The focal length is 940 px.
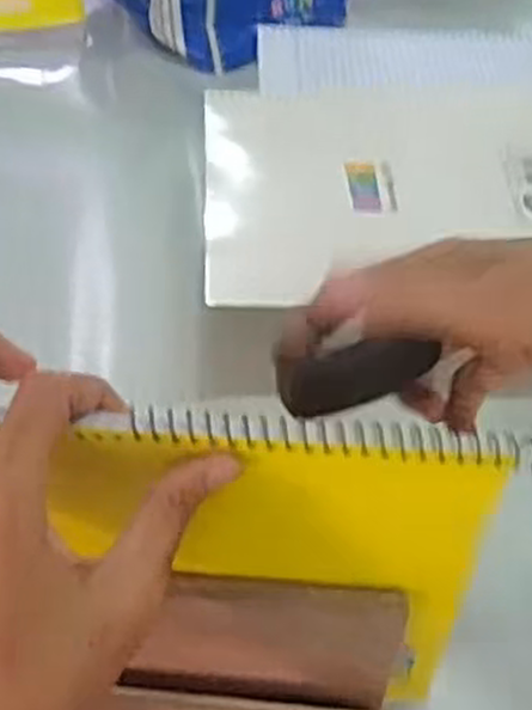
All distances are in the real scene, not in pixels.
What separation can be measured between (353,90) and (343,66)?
0.03m

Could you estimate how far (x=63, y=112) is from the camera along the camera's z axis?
749mm

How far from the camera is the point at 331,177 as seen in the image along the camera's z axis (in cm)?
59.2

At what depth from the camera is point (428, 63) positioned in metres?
0.67

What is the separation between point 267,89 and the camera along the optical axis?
0.66 metres

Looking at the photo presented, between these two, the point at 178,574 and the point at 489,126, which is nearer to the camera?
the point at 178,574

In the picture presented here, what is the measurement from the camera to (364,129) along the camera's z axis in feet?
2.03

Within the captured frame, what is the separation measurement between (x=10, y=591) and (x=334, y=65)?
49.3 cm

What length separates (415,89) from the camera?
2.154 feet

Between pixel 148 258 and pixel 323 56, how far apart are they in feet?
0.63

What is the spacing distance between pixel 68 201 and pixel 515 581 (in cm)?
40.1

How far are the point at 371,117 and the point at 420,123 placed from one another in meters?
0.03

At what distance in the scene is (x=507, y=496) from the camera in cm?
52.7

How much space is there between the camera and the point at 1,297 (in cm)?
61.4

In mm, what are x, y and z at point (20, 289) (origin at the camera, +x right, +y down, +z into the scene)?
(-159, -42, 620)

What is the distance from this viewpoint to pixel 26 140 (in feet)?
2.37

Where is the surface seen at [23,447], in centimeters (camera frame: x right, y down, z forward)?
(-7.5, 2.9, 29.2)

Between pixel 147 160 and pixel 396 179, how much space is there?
0.21 m

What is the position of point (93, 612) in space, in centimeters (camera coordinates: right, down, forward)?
(-5.3, 8.0, 29.0)
